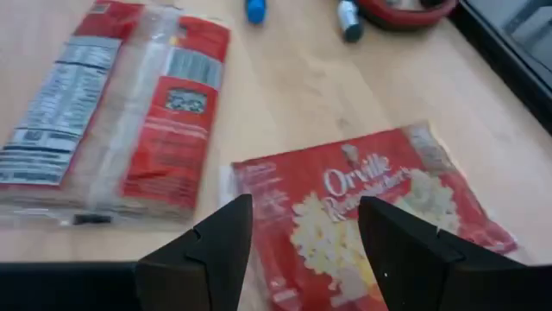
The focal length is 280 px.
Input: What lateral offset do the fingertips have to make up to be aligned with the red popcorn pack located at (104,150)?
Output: 0.104 meters left, roughly.
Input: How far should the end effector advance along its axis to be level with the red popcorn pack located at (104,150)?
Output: About 0.045 meters.
